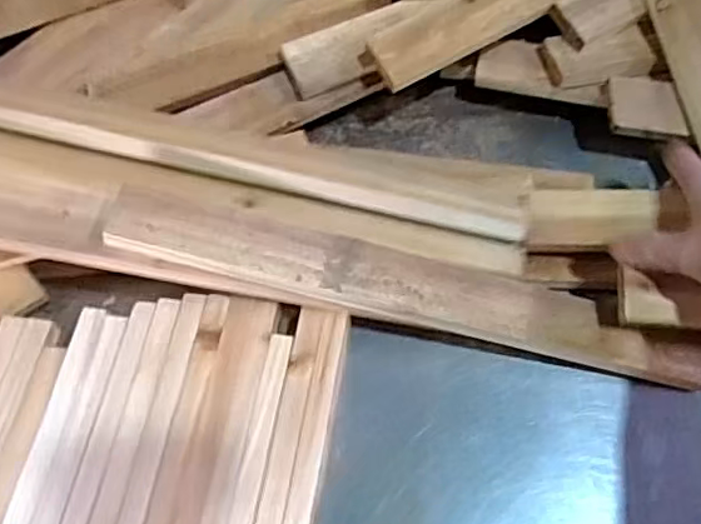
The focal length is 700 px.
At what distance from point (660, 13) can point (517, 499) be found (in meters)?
0.46

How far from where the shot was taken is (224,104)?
63.9 cm

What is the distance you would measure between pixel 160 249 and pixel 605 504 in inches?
15.47

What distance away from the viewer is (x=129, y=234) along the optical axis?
52.4 centimetres

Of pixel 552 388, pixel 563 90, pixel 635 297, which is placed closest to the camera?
pixel 635 297

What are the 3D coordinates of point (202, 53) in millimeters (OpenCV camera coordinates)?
(-133, -191, 657)

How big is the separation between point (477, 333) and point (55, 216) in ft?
1.06

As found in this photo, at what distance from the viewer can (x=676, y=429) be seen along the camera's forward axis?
1.851ft

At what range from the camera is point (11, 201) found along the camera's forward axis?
0.53 meters

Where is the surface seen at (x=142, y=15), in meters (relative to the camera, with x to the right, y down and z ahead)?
(-0.198, -0.238, 0.701)

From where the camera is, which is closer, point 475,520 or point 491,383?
point 475,520

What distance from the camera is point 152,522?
50.4 centimetres

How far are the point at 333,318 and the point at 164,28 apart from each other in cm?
33.4

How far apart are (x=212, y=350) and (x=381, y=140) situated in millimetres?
273

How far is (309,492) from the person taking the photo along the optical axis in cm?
51.2

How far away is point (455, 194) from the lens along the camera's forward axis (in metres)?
0.60

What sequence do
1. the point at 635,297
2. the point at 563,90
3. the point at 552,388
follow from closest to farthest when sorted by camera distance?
the point at 635,297, the point at 552,388, the point at 563,90

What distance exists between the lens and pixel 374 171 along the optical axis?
2.011ft

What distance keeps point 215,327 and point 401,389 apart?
15.7 centimetres

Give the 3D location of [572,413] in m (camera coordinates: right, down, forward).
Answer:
(0.187, 0.127, 0.576)

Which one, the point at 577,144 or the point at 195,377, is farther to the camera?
the point at 577,144

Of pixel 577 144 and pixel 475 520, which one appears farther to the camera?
pixel 577 144
